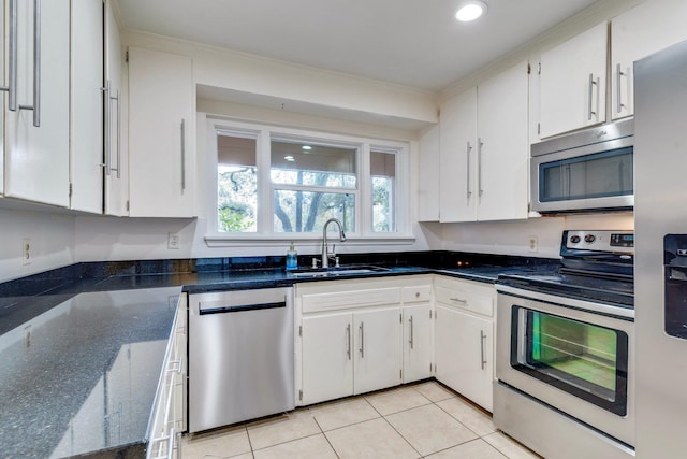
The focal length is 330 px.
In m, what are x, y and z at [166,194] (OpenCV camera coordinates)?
(-1.09, -0.22, 2.04)

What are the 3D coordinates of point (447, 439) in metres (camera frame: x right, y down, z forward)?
(0.58, 1.18, 1.87)

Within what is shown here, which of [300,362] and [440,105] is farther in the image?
[440,105]

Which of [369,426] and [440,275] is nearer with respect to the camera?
[369,426]

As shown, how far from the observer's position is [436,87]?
2.75 metres

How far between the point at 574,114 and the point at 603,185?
1.46 ft

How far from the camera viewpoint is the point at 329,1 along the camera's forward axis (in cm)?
173

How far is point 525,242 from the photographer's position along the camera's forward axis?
96.5 inches

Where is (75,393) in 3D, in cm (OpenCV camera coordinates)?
(-48, 30, 60)

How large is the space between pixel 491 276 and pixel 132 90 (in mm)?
2445

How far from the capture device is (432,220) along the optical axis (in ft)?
9.77

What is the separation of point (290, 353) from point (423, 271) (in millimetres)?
1119

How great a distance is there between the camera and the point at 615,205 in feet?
5.33

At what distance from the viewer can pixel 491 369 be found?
6.67ft

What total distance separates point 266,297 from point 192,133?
112 centimetres

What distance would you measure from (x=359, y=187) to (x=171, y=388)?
7.27 ft

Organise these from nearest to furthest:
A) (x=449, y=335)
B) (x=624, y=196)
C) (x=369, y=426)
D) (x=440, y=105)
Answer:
(x=624, y=196), (x=369, y=426), (x=449, y=335), (x=440, y=105)

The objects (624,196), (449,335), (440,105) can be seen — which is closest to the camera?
(624,196)

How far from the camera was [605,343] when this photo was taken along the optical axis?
1.46 m

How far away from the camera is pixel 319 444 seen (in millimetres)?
1826

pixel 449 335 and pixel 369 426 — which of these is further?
pixel 449 335

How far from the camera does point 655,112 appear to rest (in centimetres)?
118

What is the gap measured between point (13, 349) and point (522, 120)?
8.49ft
